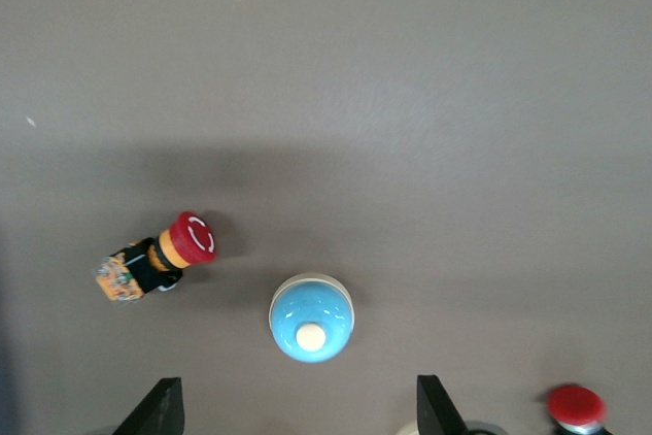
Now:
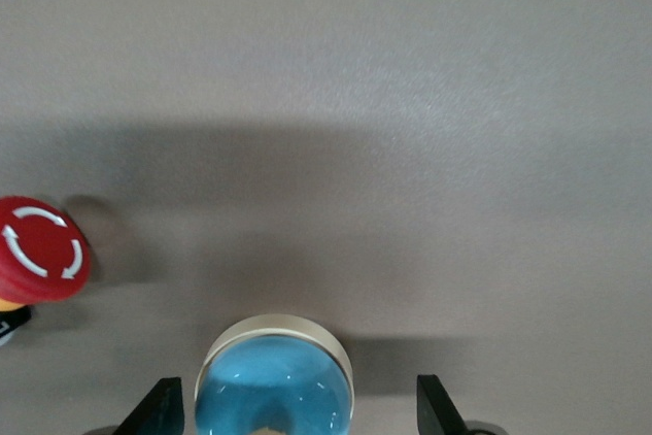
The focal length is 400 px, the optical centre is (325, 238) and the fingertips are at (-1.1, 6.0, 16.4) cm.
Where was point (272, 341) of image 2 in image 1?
[311, 284]
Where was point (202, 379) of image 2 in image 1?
[274, 304]
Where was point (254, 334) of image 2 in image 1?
[301, 281]
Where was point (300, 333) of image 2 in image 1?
[325, 281]
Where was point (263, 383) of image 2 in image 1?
[306, 304]
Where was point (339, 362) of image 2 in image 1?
[345, 296]
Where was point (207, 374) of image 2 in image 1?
[276, 301]
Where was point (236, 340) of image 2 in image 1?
[291, 285]
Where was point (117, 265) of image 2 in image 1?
[227, 247]
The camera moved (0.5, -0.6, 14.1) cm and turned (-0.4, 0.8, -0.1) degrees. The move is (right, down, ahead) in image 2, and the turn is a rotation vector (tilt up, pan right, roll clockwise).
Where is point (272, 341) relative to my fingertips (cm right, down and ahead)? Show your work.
In image 1: (311, 284)
Lens distortion: small
With the camera's turn undone = (311, 284) rotated by (0.4, -0.8, 0.1) degrees = (305, 281)
Parallax in y = 281 − 341 = -60 px
Pixels from centre = 281 − 238 = 43 px
Depth = (focal length × move down − pixels from centre × move ahead) / parallax = (400 × (-0.6) − 43 × 14.1) / (-60) = (-240 − 606.3) / (-60) = -846.3 / (-60) = 14.1 cm
Right of the camera = (x − centre x) × depth / focal length = (272 − 325) × 14.1 / 400 = -1.9 cm
Down from the camera = (y − centre y) × depth / focal length = (341 − 238) × 14.1 / 400 = 3.6 cm
From the fingertips = (right, down, depth) − fingertips = (-1.9, 3.6, 14.1) − (-1.1, 6.0, 16.4) = (-0.8, -2.4, -2.3) cm
Between the fingers? no
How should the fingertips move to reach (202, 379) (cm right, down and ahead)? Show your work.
In image 1: (274, 304)
Lens distortion: small
With the camera's turn undone = (274, 304) rotated by (0.4, -0.8, 0.1) degrees = (268, 301)
Parallax in y = 301 − 379 = -78 px
Pixels from centre = 301 − 238 = 63 px
Depth = (focal length × move down − pixels from centre × move ahead) / parallax = (400 × (-0.6) − 63 × 14.1) / (-78) = (-240 − 888.3) / (-78) = -1128.3 / (-78) = 14.5 cm
Right of the camera = (x − centre x) × depth / focal length = (202 − 325) × 14.5 / 400 = -4.5 cm
Down from the camera = (y − centre y) × depth / focal length = (379 − 238) × 14.5 / 400 = 5.1 cm
From the fingertips = (right, down, depth) − fingertips = (-4.5, 5.1, 14.5) − (-1.1, 6.0, 16.4) = (-3.4, -0.9, -1.9) cm
Between the fingers? maybe
